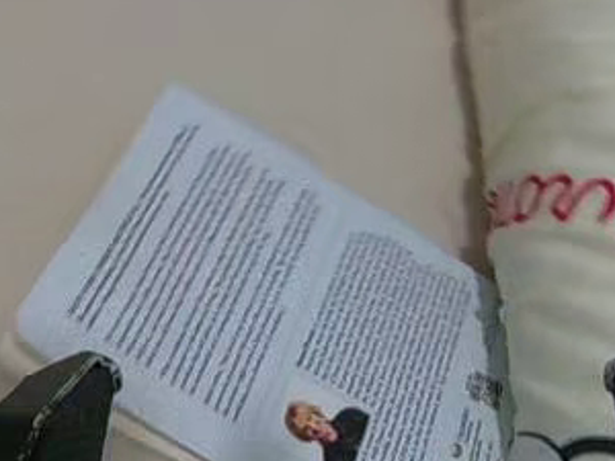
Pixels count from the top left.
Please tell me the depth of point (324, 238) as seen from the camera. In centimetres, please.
approximately 32.0 centimeters
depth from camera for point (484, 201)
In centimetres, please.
approximately 36.3 centimeters
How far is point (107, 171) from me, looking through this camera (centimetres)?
approximately 32.0 centimeters
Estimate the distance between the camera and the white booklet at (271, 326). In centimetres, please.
approximately 29.4 centimeters
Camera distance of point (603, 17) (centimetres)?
approximately 34.3 centimeters
